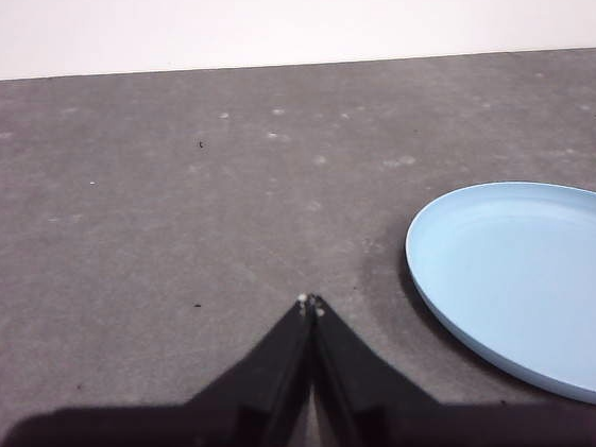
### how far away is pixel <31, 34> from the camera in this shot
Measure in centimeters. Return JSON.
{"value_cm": 67.9}

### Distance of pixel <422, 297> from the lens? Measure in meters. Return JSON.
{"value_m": 0.312}

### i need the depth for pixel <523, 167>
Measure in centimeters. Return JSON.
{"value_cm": 46.3}

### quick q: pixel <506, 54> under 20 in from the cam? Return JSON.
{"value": false}

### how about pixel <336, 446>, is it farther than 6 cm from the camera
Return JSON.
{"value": true}

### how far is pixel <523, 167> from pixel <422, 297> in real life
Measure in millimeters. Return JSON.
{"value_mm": 229}

